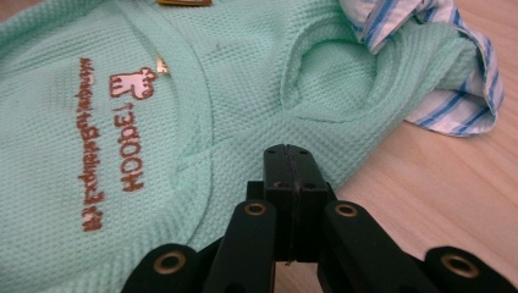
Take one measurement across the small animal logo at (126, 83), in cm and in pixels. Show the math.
Actual size ≈ 2.2 cm
Opposite edges: (110, 83), (152, 83)
Size in the image = 152 - 110 = 42 px
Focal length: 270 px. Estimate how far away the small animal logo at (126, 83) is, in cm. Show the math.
Depth = focal length · actual size / size in the image = 270 · 2.2 / 42 = 14.1 cm
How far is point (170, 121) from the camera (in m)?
0.113
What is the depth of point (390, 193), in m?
0.115
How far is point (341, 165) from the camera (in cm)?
9.6
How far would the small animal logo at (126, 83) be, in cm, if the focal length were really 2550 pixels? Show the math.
Depth = focal length · actual size / size in the image = 2550 · 2.2 / 42 = 133.6 cm
